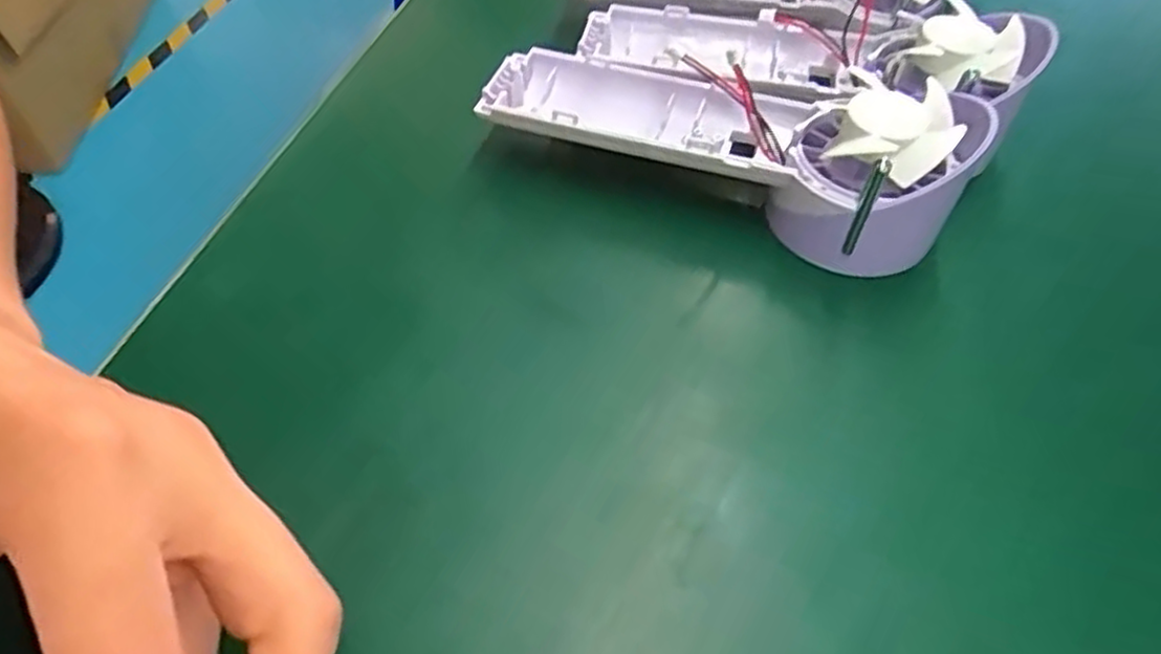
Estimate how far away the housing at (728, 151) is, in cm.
28.4
